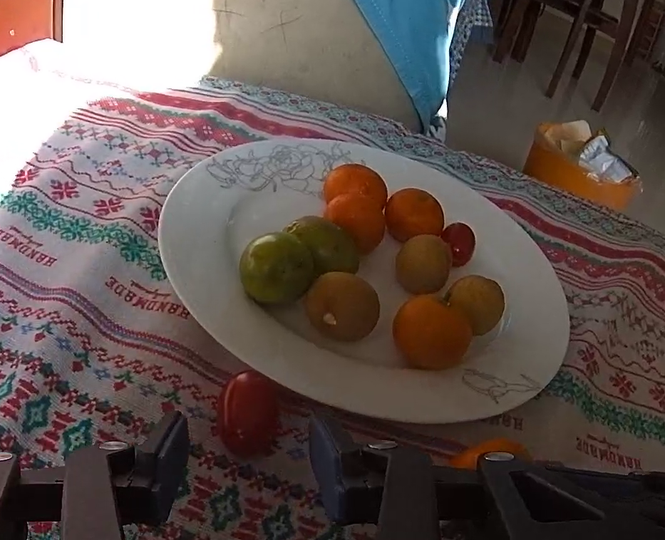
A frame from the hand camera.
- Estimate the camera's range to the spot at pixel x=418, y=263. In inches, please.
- 9.3in
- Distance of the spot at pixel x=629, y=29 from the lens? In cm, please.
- 174.1cm
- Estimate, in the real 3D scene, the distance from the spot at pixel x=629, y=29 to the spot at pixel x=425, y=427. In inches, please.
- 86.7in
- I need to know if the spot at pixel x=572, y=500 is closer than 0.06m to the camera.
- No
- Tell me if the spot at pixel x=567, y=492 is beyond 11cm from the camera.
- No
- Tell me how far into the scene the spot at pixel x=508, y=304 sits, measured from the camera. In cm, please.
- 25.5cm
